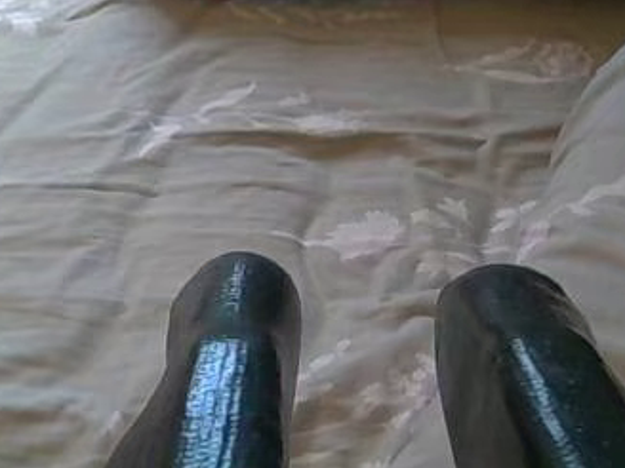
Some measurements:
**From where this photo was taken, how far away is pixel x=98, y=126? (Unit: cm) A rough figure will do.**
Pixel x=98, y=126 has a depth from the camera of 72 centimetres.

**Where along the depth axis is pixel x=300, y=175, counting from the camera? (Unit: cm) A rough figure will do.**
From where the picture was taken, pixel x=300, y=175 is about 66 centimetres away.

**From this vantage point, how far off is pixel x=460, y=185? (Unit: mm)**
From where the picture was taken, pixel x=460, y=185 is about 653 millimetres away.

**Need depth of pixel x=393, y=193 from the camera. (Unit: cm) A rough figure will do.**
Pixel x=393, y=193 sits 65 centimetres from the camera.

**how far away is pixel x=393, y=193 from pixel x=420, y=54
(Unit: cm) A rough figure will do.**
Pixel x=420, y=54 and pixel x=393, y=193 sit about 23 centimetres from each other.

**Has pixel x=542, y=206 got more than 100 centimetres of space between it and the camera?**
No

